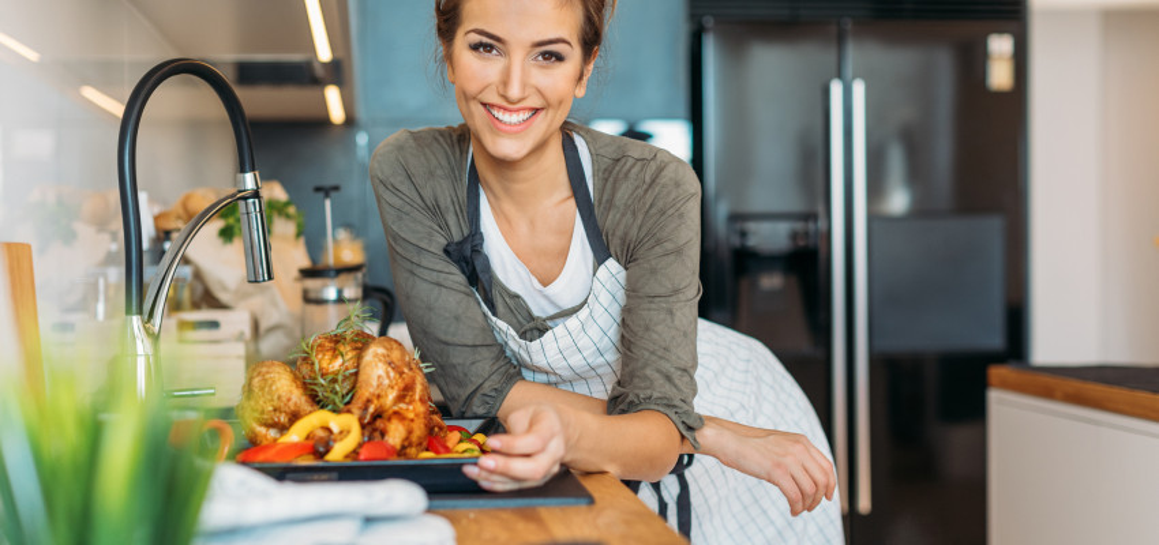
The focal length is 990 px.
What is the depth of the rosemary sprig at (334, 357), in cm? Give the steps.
Edges: (304, 386), (376, 337)
Physical size ≈ 7.8 cm
Apparent size = sqrt((376 - 304)^2 + (386 - 337)^2) = 87 px
Distance = focal length * physical size / apparent size = 990 * 7.8 / 87 = 88.8 cm
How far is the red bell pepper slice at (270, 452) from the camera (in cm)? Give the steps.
Edges: (236, 456), (314, 452)
Physical size ≈ 6.3 cm
Apparent size = sqrt((314 - 236)^2 + (456 - 452)^2) = 78 px
Distance = focal length * physical size / apparent size = 990 * 6.3 / 78 = 80.0 cm
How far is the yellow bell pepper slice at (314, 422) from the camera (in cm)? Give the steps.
Edges: (277, 441), (361, 430)
Physical size ≈ 7.0 cm
Apparent size = sqrt((361 - 277)^2 + (441 - 430)^2) = 85 px
Distance = focal length * physical size / apparent size = 990 * 7.0 / 85 = 81.5 cm
